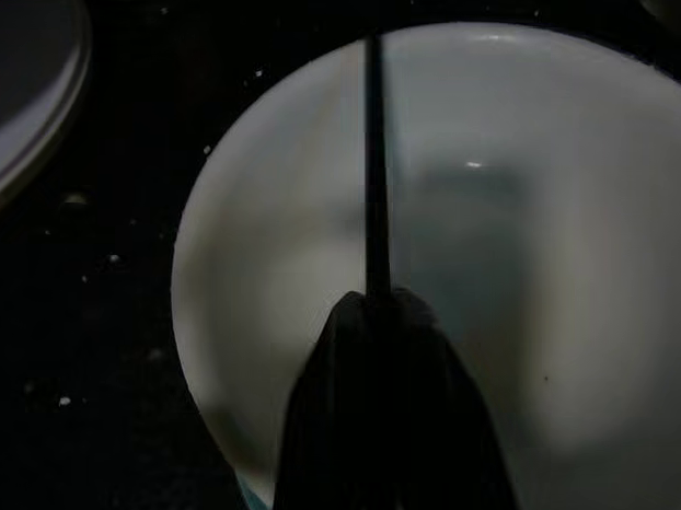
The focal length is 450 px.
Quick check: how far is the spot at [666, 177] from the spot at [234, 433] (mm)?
They're about 136 mm apart.

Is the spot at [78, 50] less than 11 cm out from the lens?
no

